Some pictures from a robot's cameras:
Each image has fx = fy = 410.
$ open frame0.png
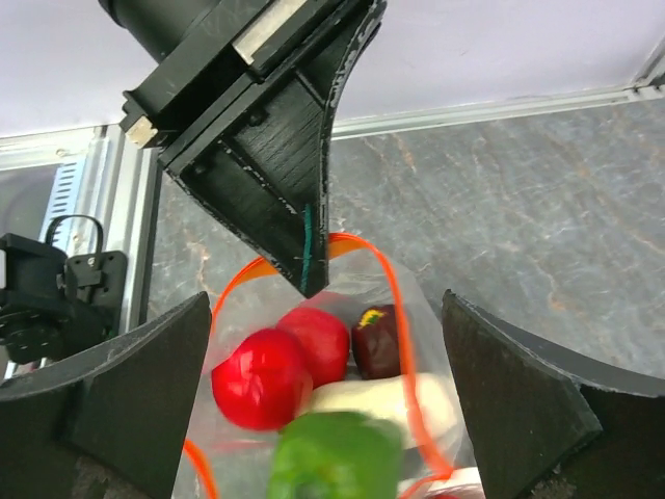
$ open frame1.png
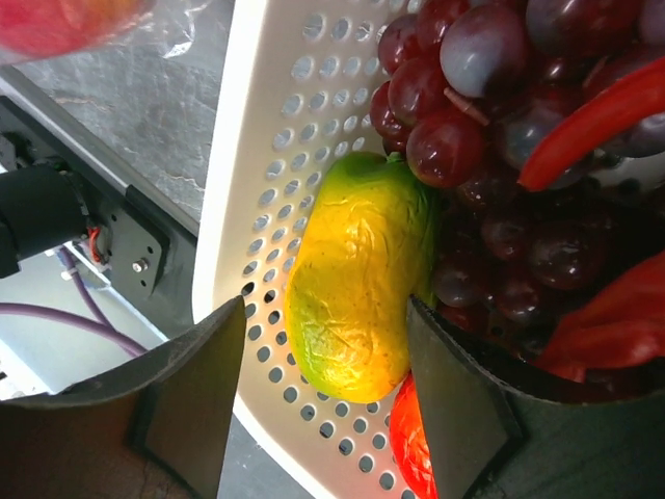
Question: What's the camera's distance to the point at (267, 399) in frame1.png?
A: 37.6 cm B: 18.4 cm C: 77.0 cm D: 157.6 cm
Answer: B

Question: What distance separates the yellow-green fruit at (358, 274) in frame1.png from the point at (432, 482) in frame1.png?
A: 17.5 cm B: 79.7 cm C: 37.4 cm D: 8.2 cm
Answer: D

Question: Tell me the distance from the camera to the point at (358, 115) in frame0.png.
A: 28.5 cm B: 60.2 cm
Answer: B

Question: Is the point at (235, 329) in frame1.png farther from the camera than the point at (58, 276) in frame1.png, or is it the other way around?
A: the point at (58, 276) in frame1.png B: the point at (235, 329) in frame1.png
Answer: A

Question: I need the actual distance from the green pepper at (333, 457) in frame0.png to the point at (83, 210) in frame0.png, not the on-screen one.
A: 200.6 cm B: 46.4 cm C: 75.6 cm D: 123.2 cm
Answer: B

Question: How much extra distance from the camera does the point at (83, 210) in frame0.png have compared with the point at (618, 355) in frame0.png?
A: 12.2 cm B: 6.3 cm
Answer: A

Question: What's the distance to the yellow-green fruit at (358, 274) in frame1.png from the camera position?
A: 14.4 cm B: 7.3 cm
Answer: A

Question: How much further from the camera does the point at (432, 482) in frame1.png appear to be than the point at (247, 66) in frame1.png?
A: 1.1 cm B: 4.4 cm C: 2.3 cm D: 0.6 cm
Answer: B

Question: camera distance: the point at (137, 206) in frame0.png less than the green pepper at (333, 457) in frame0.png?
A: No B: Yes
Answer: A

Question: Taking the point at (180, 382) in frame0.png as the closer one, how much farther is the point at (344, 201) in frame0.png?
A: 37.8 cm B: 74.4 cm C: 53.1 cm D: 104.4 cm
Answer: A

